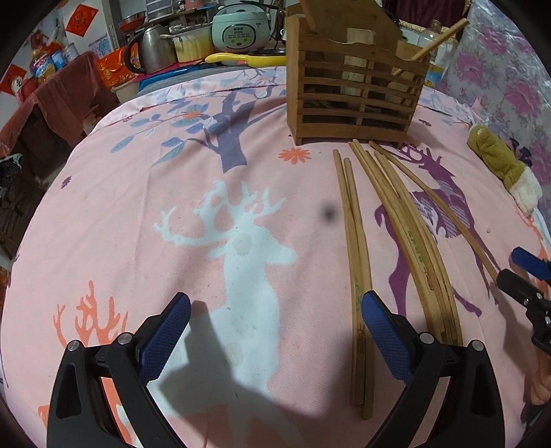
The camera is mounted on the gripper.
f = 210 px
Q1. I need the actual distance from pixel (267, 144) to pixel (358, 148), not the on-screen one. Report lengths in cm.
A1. 10 centimetres

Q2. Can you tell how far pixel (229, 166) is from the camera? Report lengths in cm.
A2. 18 centimetres

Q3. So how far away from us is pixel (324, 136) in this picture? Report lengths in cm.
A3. 20 centimetres

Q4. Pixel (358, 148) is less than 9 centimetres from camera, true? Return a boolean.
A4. False

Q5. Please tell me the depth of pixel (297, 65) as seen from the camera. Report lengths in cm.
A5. 14 centimetres

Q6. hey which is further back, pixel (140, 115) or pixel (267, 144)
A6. Pixel (140, 115)

